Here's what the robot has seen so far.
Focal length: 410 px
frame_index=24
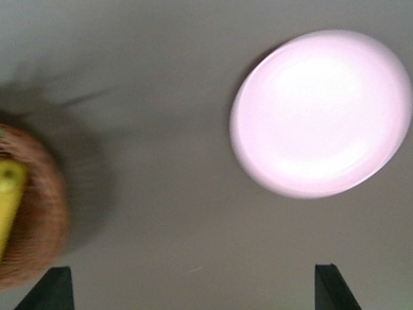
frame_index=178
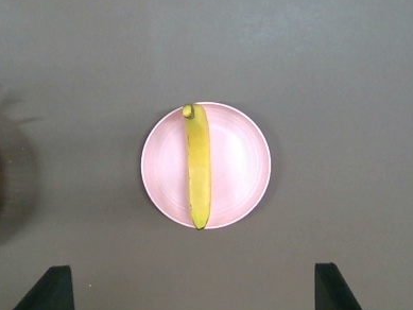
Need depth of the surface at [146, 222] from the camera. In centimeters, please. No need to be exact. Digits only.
67
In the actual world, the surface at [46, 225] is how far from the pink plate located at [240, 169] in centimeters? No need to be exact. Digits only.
32
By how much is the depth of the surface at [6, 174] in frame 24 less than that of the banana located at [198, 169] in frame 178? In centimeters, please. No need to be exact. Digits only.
14
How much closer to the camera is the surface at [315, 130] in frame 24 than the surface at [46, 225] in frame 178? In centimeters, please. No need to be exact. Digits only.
19
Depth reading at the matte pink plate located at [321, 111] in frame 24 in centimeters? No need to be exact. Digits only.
47
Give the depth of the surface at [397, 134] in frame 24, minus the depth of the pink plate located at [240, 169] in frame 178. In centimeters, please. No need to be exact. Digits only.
-17
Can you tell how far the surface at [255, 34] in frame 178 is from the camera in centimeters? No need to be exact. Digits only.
61
